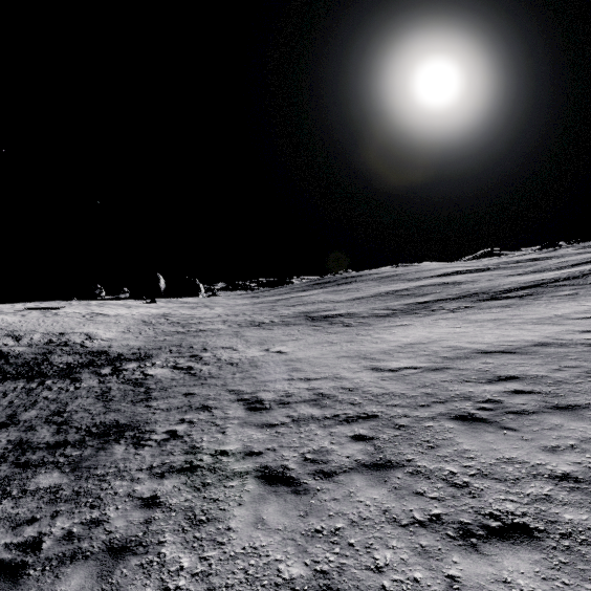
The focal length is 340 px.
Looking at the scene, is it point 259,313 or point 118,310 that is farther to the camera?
point 118,310

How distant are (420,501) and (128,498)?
17.4 ft

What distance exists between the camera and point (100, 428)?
1098 cm

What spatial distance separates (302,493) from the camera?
17.5 feet

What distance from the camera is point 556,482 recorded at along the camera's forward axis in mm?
4391

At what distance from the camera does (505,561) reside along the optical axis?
3.38m

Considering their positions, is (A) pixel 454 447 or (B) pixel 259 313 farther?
(B) pixel 259 313

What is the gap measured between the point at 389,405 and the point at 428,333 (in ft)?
31.9

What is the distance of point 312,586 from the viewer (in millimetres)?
3570

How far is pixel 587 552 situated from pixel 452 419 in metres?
3.60

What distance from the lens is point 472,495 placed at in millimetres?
4485

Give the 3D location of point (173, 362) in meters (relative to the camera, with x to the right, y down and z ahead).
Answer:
(-7.08, 3.98, 19.78)

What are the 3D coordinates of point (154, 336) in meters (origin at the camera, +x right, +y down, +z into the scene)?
(-12.35, 3.80, 30.06)

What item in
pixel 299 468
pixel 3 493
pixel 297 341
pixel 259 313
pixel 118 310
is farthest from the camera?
pixel 118 310

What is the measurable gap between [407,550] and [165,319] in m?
42.7

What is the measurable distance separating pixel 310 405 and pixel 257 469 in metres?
3.23

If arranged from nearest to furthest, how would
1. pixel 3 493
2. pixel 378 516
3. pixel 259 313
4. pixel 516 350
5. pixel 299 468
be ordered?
pixel 378 516, pixel 299 468, pixel 3 493, pixel 516 350, pixel 259 313

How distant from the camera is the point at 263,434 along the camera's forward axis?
7948 millimetres

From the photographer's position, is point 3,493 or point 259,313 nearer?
point 3,493

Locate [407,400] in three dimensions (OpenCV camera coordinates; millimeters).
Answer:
(2876, 2735, 8348)

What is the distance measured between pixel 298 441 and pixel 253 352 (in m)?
12.1

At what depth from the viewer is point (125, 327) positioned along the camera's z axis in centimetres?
3658

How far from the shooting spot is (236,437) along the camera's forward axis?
8.07 meters
